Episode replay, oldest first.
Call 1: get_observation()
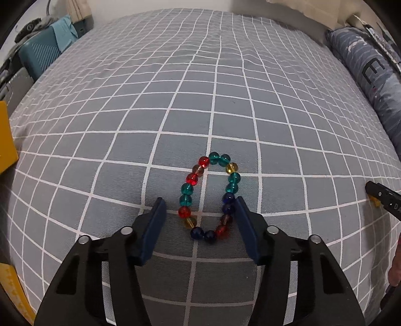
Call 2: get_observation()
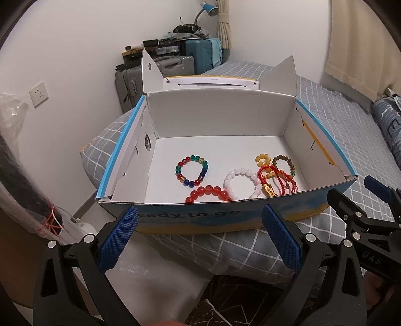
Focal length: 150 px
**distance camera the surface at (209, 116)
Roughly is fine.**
323mm

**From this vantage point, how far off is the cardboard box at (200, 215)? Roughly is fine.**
153mm

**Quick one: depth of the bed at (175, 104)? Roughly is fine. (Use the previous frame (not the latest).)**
174mm

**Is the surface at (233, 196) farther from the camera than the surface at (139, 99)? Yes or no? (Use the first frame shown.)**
no

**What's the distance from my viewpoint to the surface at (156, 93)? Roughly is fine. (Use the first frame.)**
187mm

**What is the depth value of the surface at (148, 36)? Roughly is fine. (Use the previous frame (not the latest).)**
355mm

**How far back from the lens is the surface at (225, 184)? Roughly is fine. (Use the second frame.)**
266mm

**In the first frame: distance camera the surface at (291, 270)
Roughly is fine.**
87mm

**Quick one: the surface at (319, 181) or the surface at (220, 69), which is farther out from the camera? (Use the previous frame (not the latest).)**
the surface at (220, 69)

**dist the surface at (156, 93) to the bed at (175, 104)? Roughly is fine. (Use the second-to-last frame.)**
40mm

